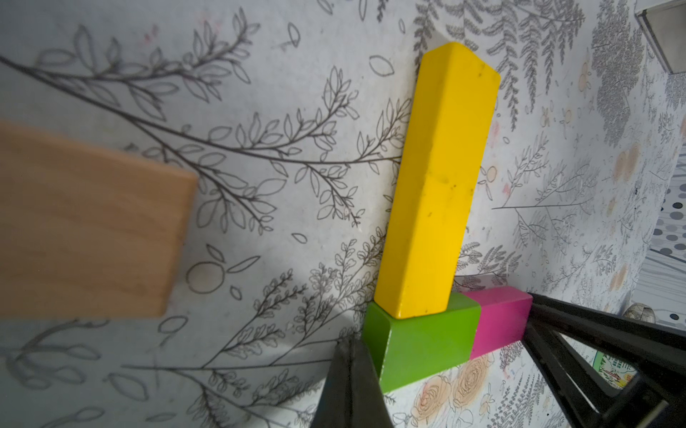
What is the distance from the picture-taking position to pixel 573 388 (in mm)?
138

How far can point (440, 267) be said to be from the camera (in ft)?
0.31

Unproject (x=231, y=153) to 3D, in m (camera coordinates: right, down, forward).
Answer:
(-0.029, -0.015, 0.062)

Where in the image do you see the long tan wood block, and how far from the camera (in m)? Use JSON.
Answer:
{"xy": [85, 230], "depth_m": 0.042}

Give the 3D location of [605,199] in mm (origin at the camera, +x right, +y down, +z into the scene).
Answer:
(256, -14, 236)

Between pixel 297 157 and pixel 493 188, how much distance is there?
0.11 meters

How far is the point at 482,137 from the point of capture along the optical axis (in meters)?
0.09

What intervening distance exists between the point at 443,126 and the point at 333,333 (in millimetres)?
80

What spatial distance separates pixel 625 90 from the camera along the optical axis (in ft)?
0.66

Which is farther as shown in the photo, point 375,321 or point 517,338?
point 517,338

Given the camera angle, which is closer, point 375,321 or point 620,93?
point 375,321

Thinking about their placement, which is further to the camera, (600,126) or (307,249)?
(600,126)

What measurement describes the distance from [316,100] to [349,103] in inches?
0.45

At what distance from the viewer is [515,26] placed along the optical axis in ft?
0.36

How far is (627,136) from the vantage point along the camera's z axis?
0.23 meters

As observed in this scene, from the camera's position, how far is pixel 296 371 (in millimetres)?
87

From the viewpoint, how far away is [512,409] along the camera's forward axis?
0.729 feet

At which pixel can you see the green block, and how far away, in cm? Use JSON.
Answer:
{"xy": [423, 344], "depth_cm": 9.8}

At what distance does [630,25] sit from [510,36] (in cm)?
16.2
